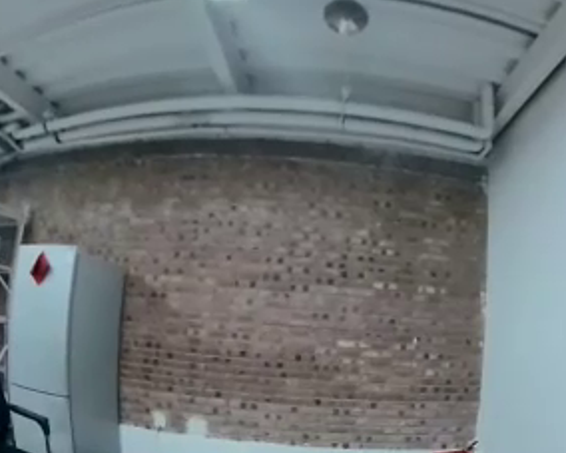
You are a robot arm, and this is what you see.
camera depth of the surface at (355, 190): 2.17 m
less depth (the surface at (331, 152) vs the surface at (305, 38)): The surface at (305, 38)
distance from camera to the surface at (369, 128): 1.97 m
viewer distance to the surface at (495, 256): 1.74 m
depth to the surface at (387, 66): 1.94 m
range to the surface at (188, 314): 2.08 m
